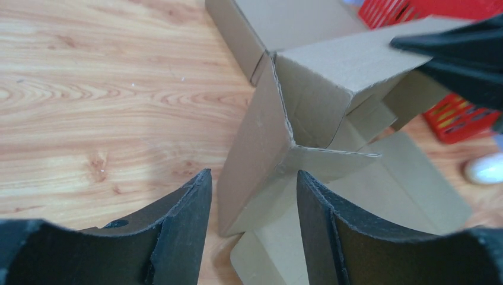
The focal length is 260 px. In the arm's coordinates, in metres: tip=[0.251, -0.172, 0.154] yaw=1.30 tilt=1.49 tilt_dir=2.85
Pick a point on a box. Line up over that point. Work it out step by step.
Box: pixel (264, 27)
Spot straight below the gripper: (206, 236)
Offset right in the picture ≈ 0.037 m
Offset up in the picture ≈ 0.282 m
Picture right, in the arm's axes = (cos(yaw), sin(yaw)) = (cos(1.30), sin(1.30)) = (0.267, 0.964)
Picture up, in the arm's axes = (-sin(yaw), cos(yaw)) = (-0.964, 0.267)
Move = offset right · picture right + offset up · picture up = 0.037 · (0.267, 0.964) + 0.282 · (-0.964, 0.267) = (-0.262, 0.111) m
New position = tip + move = (0.251, -0.172) + (-0.262, 0.111) = (-0.011, -0.061) m
Length of the move = √((-0.262)² + 0.111²) = 0.285 m
Lined up before the move (within 0.02 m)? 0.285 ≥ 0.02, so no
